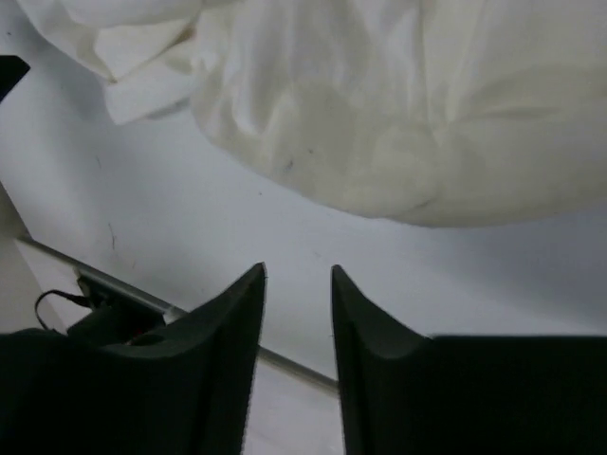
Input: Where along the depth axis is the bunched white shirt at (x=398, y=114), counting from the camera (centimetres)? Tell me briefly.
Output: Around 17.1cm.
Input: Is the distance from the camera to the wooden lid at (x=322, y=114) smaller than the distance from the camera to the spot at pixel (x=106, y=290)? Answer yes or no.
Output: I don't see the wooden lid anywhere in the frame.
